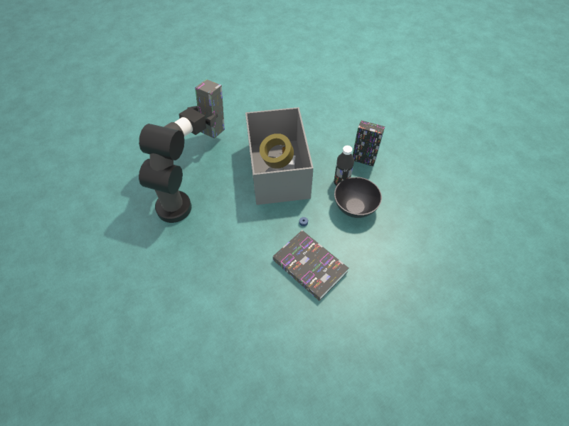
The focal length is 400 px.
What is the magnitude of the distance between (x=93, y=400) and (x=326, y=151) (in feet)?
3.719

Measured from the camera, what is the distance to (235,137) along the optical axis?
162.9 cm

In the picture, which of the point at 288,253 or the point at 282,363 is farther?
the point at 288,253

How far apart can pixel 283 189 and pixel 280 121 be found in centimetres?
29.9

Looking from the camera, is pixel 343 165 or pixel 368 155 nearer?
pixel 343 165

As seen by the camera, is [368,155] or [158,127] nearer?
[158,127]

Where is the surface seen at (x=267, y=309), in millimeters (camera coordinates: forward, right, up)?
(1217, -53, -297)

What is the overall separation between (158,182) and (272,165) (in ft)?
1.270

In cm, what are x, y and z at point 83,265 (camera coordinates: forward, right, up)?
(130.4, -65.8, -17.3)

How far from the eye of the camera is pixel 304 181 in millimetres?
1363

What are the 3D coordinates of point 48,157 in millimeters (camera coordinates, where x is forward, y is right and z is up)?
(1570, -930, 217)

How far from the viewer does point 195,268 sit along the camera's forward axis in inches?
51.09

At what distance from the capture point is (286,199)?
56.62 inches

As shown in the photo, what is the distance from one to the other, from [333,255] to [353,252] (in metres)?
0.079

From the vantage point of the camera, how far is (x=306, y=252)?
129.7cm

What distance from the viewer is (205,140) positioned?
161.9 cm

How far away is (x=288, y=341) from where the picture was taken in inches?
45.81

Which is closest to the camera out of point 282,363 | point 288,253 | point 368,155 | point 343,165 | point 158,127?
point 282,363

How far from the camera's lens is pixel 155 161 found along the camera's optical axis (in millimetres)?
1221

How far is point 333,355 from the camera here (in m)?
1.140

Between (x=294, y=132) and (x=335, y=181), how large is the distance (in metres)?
0.270

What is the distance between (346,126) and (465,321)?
88.0cm

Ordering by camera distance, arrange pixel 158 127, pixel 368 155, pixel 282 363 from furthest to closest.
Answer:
pixel 368 155 → pixel 158 127 → pixel 282 363
